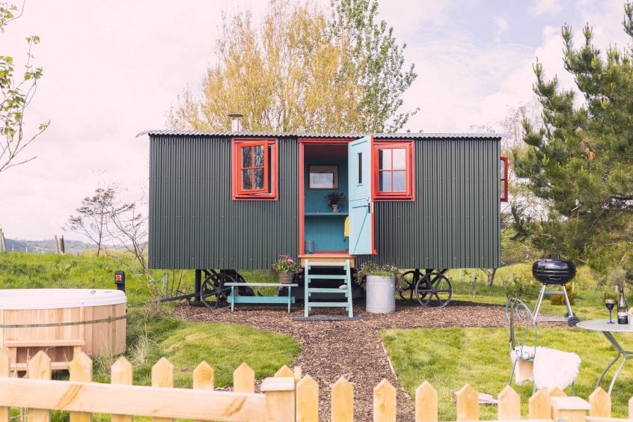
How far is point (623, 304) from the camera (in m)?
5.27
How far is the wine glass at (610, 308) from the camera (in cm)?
528.1
